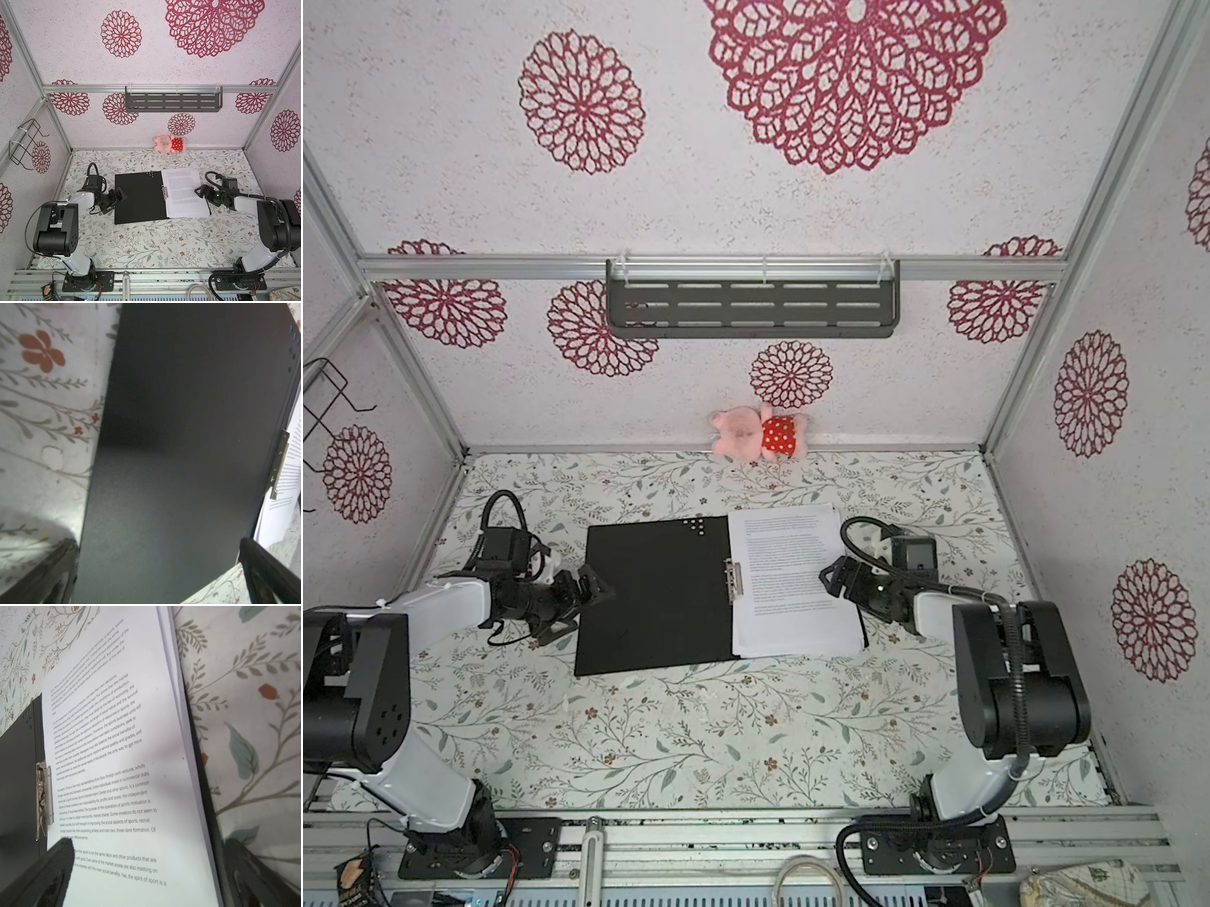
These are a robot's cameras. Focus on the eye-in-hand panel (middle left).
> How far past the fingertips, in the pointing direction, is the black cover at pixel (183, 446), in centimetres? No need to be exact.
5 centimetres.
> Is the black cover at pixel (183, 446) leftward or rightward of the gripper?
Right.
